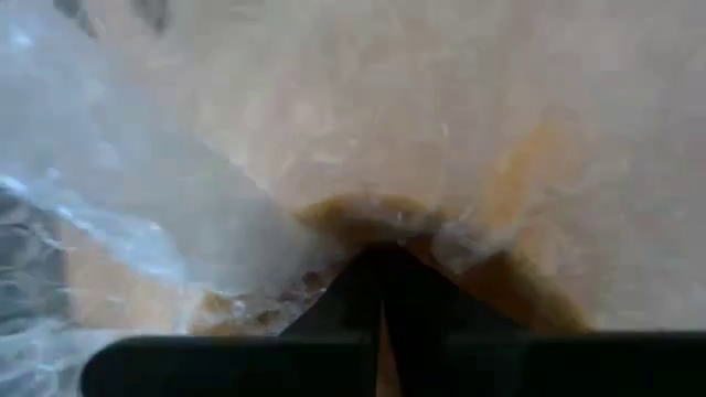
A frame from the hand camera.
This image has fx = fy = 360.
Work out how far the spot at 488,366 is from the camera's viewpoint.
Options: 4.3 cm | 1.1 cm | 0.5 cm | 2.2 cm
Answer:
4.3 cm
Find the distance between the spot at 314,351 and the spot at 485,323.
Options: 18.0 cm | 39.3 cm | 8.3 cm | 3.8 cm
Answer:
3.8 cm
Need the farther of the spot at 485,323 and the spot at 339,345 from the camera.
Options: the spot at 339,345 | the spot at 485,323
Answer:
the spot at 485,323
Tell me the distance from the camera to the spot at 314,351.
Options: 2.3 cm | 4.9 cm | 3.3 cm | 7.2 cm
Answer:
3.3 cm
